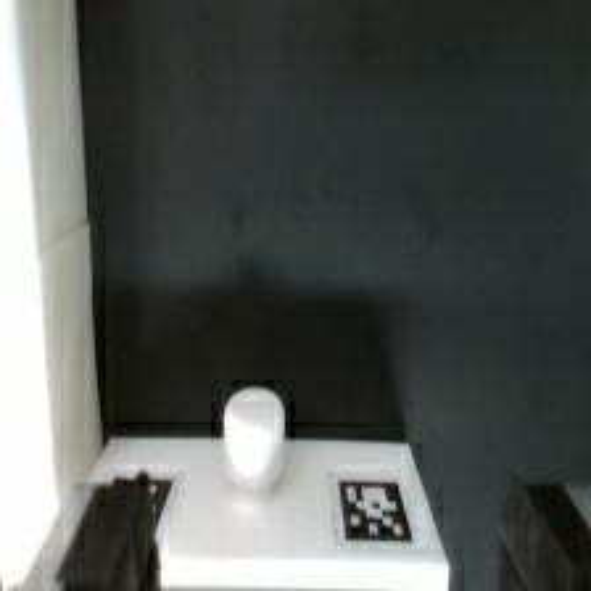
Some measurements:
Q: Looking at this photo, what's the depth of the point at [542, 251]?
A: It's 0.148 meters away.
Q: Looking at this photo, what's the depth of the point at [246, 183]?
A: It's 0.143 meters away.
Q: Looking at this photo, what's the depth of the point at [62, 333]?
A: It's 0.130 meters away.
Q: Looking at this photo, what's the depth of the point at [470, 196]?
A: It's 0.144 meters away.
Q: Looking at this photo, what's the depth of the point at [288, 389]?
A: It's 0.155 meters away.
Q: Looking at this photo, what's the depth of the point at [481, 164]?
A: It's 0.143 meters away.
